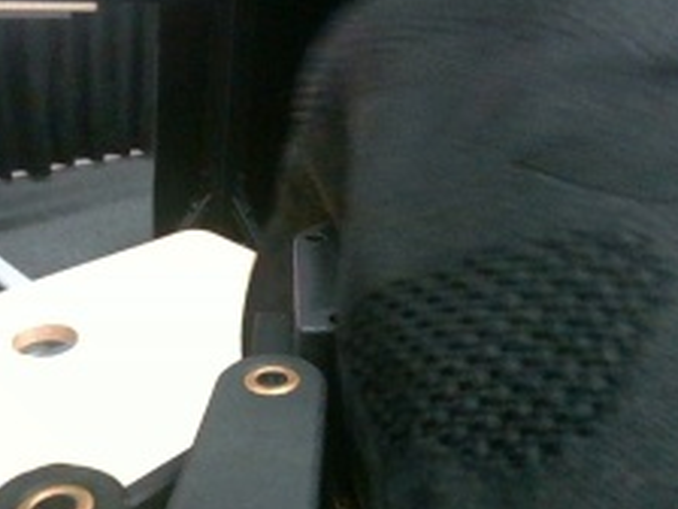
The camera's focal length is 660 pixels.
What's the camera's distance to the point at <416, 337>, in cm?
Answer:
6.9cm
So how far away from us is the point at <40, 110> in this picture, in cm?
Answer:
230.5cm
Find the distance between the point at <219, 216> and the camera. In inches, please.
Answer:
60.6in
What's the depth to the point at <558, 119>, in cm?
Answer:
7.0cm
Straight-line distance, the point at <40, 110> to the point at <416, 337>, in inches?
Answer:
100.1in
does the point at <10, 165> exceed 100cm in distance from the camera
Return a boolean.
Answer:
true
